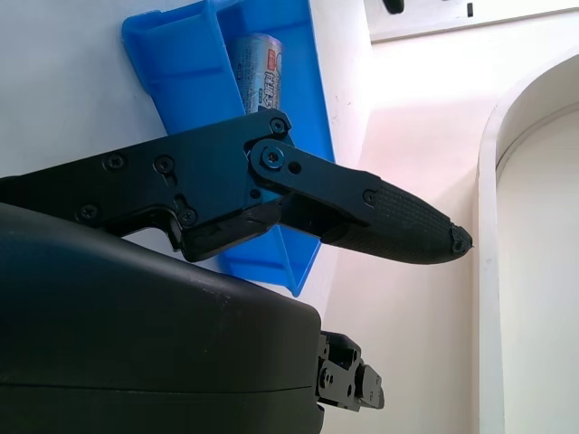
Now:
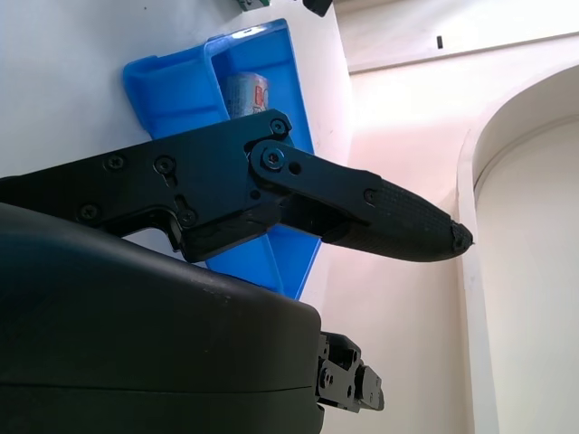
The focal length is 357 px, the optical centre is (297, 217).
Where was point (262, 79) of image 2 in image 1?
[276, 42]
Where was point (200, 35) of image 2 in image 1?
out of view
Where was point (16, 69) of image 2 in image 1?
out of view
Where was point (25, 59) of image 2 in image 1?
out of view
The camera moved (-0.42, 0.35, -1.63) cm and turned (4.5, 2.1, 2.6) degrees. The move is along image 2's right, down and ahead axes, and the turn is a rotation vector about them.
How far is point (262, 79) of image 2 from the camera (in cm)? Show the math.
Same point in image 1: (276, 42)
Lens distortion: small
Without the rotation = (276, 42) rotated by (-4.5, -2.1, -2.6) degrees = (257, 76)
Parallax in x = 257 − 262 = -5 px, too small to triangulate
Depth ≈ 31.7 cm
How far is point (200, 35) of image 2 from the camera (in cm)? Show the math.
Same point in image 1: out of view, so can't triangulate
Depth ≈ 29.3 cm
